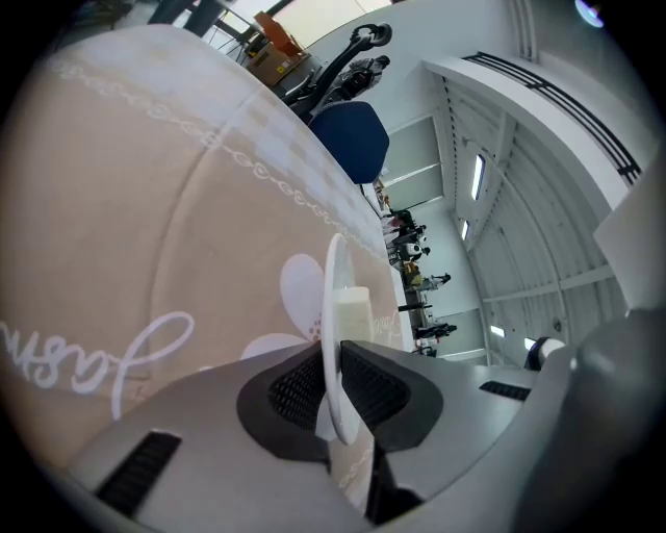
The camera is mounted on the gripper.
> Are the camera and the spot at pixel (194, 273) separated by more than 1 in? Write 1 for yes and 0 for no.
1
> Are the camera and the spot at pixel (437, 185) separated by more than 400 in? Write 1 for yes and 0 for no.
0
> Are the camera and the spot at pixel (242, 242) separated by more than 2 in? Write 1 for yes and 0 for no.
1
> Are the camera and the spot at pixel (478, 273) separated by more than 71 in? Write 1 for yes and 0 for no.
1
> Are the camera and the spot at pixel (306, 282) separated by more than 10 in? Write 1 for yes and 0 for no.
0
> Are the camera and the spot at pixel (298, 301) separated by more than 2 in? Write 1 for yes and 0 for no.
1
